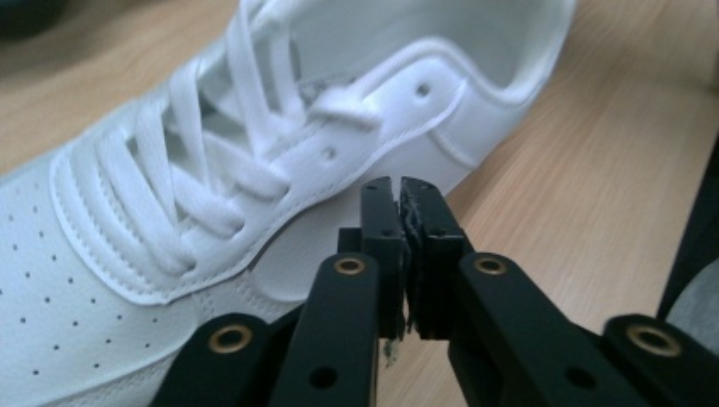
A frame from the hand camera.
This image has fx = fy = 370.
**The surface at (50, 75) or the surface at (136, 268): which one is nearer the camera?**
the surface at (136, 268)

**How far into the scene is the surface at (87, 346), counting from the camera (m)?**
0.122 metres

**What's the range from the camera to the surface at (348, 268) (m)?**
0.075 metres

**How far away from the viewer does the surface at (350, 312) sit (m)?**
0.061 metres

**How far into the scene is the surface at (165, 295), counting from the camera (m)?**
0.123 metres

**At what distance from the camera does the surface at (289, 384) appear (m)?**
0.048 metres

